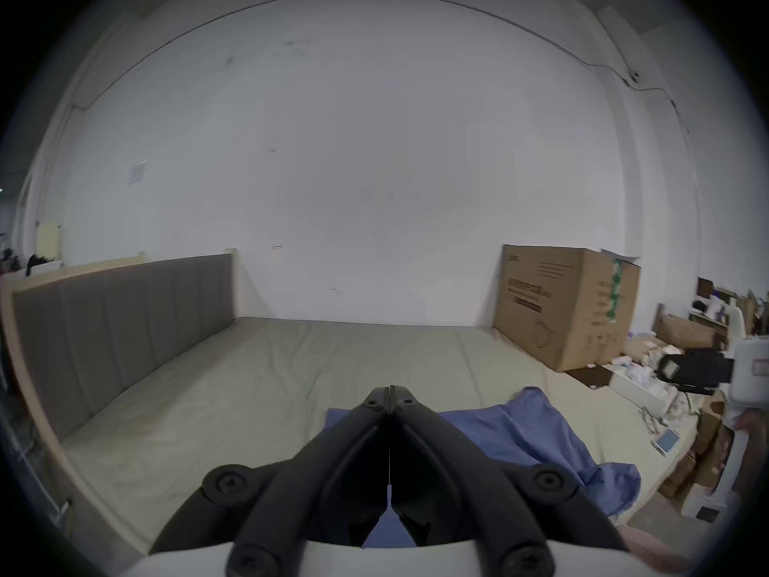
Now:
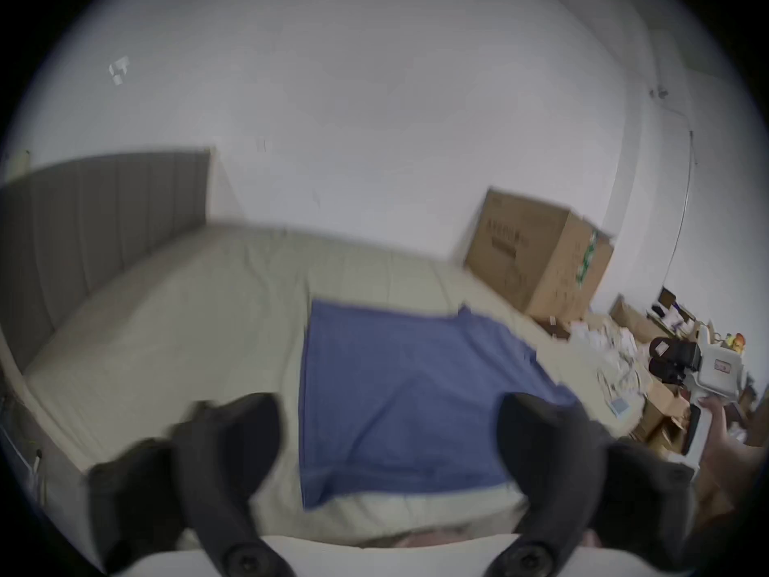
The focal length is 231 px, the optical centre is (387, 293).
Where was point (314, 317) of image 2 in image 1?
[327, 424]
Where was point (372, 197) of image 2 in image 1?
[388, 281]
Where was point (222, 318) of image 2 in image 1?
[245, 422]
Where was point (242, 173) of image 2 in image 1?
[263, 273]
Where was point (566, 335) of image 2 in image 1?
[607, 378]
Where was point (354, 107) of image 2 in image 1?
[353, 196]
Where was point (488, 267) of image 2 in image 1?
[517, 327]
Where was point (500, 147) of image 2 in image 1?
[503, 199]
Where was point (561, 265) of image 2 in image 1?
[589, 309]
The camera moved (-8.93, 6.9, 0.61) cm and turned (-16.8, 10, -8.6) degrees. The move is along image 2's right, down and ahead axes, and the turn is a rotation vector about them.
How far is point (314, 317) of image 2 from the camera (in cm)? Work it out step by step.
In image 1: (327, 424)
Lens distortion: too large to triangulate
Estimated depth ≈ 51.3 cm
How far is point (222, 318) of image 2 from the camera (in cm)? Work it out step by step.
In image 1: (245, 422)
Lens distortion: too large to triangulate
Estimated depth ≈ 41.4 cm
